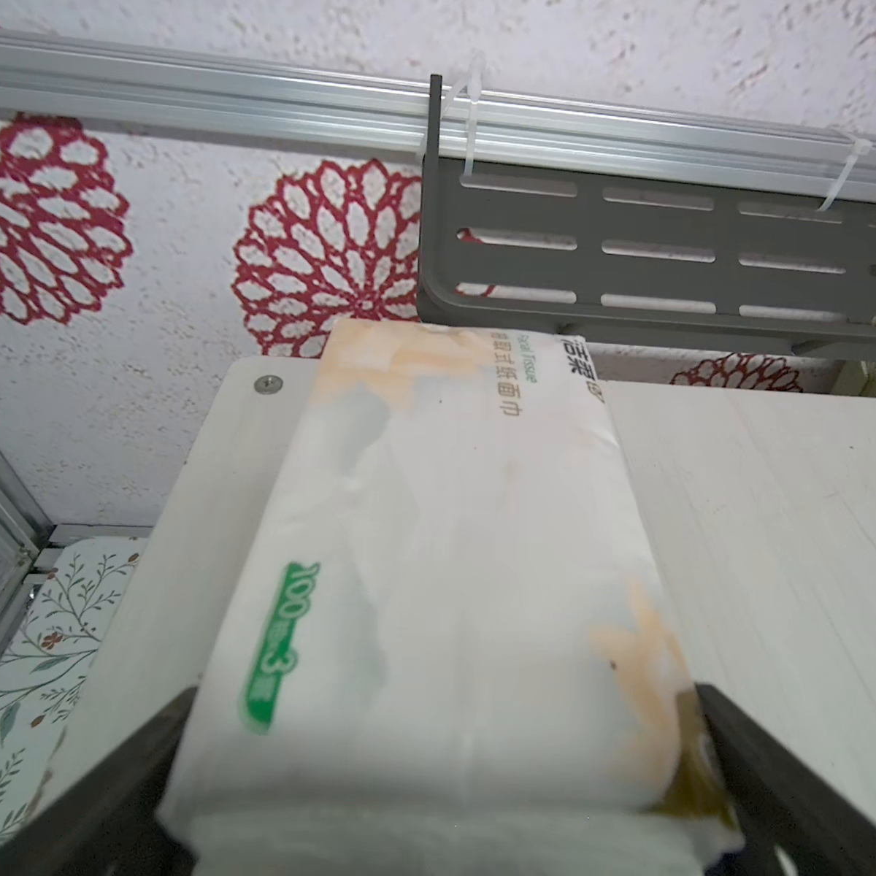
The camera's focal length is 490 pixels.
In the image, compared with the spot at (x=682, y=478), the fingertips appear lower.
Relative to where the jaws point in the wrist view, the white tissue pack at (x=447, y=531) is 2.9 centimetres up.
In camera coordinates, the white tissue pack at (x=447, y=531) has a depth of 9.6 centimetres.
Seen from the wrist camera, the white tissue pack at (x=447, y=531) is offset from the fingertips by 0.3 centimetres to the left.
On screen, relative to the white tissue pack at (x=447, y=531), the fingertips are lower.
